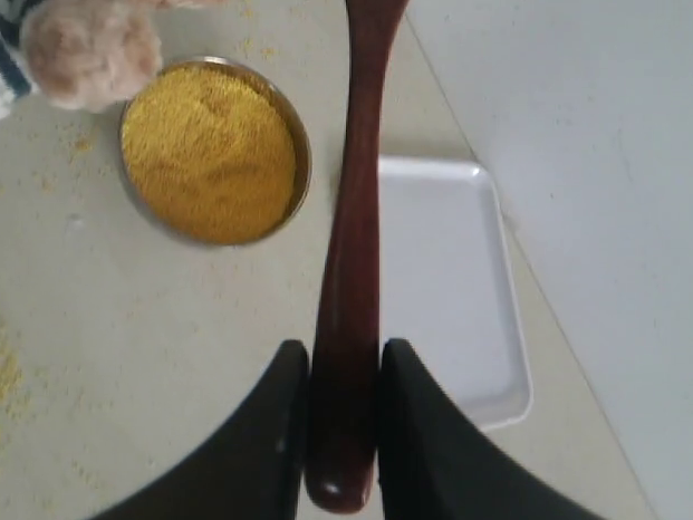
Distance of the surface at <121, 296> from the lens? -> 40.0cm
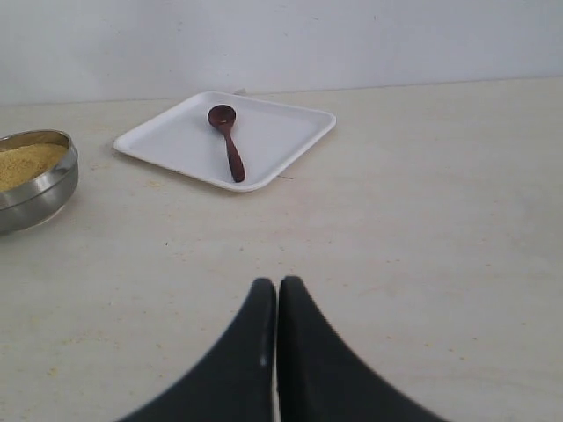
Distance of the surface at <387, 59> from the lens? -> 62.4cm
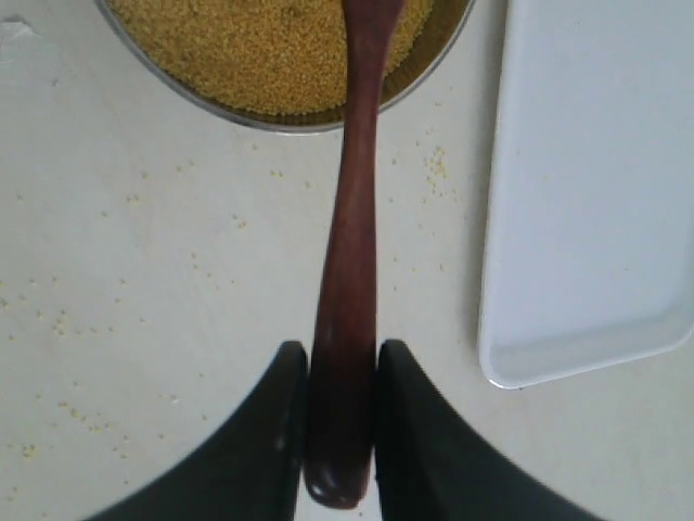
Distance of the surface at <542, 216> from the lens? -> 32.2cm
